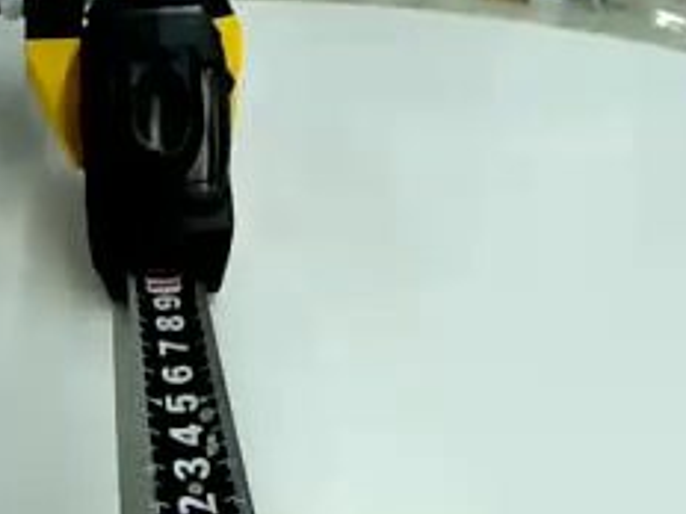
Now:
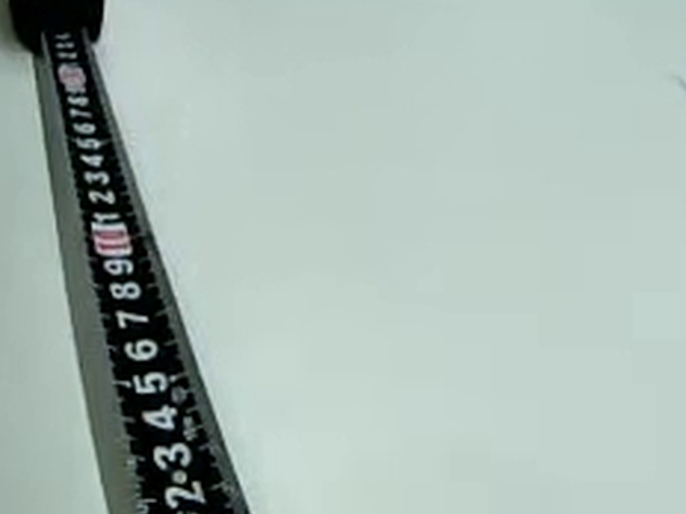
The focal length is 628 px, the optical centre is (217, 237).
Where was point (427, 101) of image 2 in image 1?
[659, 409]
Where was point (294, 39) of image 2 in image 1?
[479, 290]
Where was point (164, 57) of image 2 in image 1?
[305, 321]
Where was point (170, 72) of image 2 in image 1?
[316, 353]
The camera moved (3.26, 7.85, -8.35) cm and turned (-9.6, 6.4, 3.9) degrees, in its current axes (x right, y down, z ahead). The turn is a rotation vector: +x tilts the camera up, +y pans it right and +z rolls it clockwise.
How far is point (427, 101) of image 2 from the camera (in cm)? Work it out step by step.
Match in image 1: (659, 409)
Lens distortion: too large to triangulate
Depth by eye ≈ 26.5 cm
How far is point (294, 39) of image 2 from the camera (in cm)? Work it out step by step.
Match in image 1: (479, 290)
Lens distortion: too large to triangulate
Depth by eye ≈ 31.1 cm
